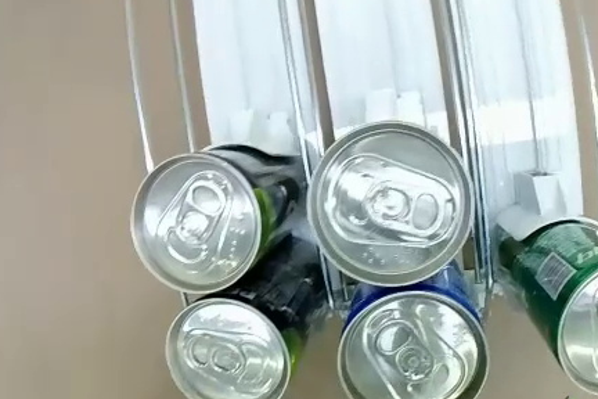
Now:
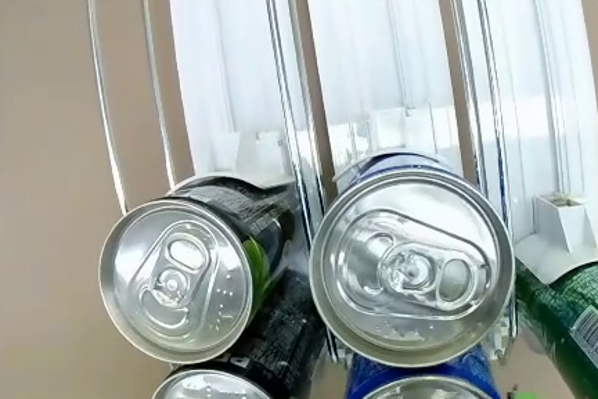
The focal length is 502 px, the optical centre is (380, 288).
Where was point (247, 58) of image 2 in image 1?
[260, 49]
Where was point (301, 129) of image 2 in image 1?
[306, 109]
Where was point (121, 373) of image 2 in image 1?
[138, 336]
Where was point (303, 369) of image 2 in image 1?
[303, 317]
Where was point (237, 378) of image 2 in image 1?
[245, 308]
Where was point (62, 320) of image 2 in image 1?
[86, 287]
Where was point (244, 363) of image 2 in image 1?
[251, 296]
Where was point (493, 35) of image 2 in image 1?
[478, 28]
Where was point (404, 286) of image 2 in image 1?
[384, 216]
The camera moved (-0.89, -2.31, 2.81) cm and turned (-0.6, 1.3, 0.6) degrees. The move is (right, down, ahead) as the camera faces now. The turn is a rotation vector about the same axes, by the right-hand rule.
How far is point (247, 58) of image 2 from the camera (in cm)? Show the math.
Same point in image 1: (260, 49)
Lens distortion: too large to triangulate
Depth ≈ 23.1 cm
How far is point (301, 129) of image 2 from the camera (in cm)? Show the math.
Same point in image 1: (306, 109)
Lens distortion: too large to triangulate
Depth ≈ 24.2 cm
